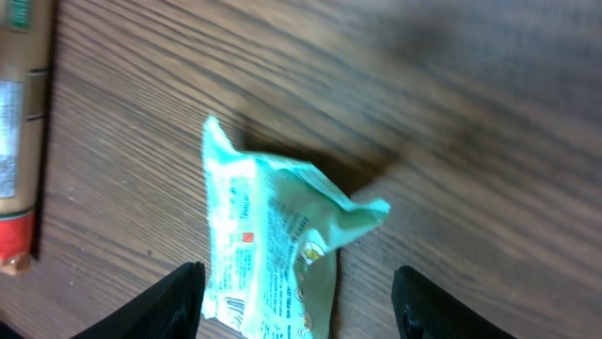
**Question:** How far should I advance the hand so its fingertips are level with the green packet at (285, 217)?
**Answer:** Approximately 1.0 inches

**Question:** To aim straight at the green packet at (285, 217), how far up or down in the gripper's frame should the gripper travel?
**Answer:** 0.3 inches up

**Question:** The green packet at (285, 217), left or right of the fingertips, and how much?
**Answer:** 0.2 inches to the left

